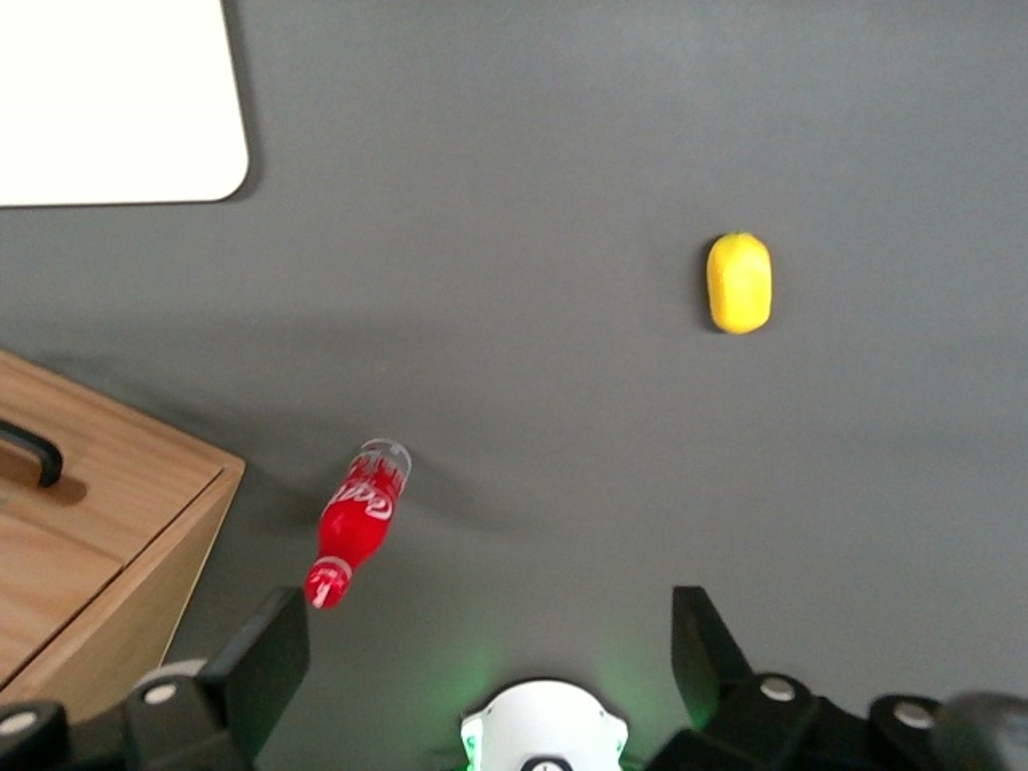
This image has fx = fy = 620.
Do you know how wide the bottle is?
~5.2 centimetres

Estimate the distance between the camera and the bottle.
~47.5 centimetres

